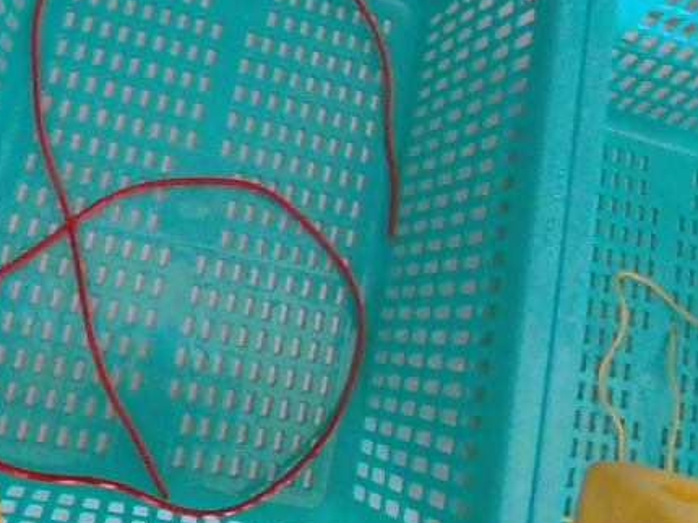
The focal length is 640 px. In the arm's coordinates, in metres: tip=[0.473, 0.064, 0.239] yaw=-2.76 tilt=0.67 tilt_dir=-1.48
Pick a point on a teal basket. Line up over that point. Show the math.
Teal basket: pixel (203, 56)
Where the gripper would land: (188, 417)
Gap right in the picture ~ 0.005 m
Gap up in the picture ~ 0.180 m
Picture right, in the arm's axes = (cos(yaw), sin(yaw)) = (cos(-2.76), sin(-2.76)) = (-0.928, -0.372)
Picture up, in the arm's axes = (-sin(yaw), cos(yaw)) = (0.372, -0.928)
Move = gap right * picture right + gap up * picture up = 0.005 * (-0.928, -0.372) + 0.180 * (0.372, -0.928) = (0.062, -0.169) m
New position = tip + move = (0.473, 0.064) + (0.062, -0.169) = (0.535, -0.105) m
Length of the move = sqrt(0.062**2 + (-0.169)**2) = 0.180 m
Lined up before the move (within 0.02 m)? 0.180 >= 0.02, so no
